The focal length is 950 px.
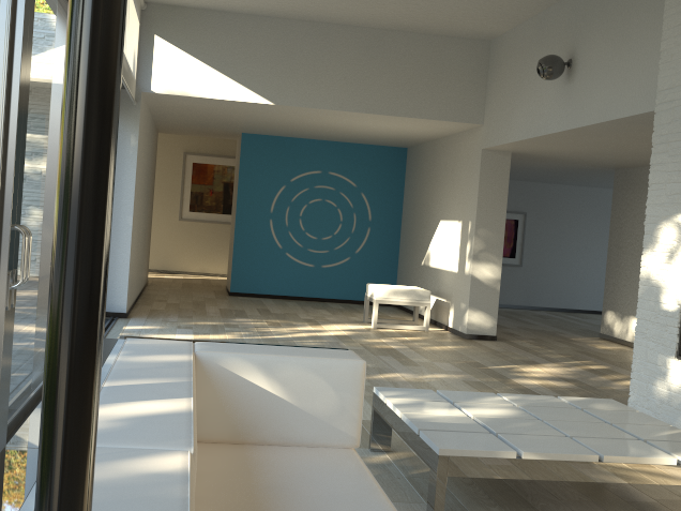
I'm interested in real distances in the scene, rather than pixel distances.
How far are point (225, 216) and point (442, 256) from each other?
653 centimetres

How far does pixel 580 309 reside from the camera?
48.3 feet

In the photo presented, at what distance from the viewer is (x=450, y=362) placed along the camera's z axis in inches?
311

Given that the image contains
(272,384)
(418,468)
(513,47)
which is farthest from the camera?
(513,47)

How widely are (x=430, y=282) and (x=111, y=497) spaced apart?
1005 centimetres

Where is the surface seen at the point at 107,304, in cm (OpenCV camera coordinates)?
(-226, 48, 918)

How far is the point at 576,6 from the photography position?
749 centimetres

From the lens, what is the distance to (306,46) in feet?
30.8

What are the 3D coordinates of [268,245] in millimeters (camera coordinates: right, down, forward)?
(-978, -130, 12837)

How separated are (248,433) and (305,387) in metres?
0.22

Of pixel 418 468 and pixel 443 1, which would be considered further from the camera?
pixel 443 1

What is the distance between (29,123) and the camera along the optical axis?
3882 mm

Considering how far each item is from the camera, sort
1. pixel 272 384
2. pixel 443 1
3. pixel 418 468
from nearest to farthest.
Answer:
pixel 272 384
pixel 418 468
pixel 443 1

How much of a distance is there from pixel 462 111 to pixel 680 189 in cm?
445

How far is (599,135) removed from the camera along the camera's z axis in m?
7.70

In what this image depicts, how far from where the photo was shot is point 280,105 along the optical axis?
939cm

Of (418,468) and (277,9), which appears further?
(277,9)

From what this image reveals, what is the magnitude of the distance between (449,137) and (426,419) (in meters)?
7.44

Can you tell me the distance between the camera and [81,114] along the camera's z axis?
0.41 m

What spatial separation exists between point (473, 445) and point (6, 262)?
71.4 inches

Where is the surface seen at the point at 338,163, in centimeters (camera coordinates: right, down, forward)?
(-2, -125, 1294)

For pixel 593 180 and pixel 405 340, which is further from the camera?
pixel 593 180

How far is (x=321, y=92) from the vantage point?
371 inches
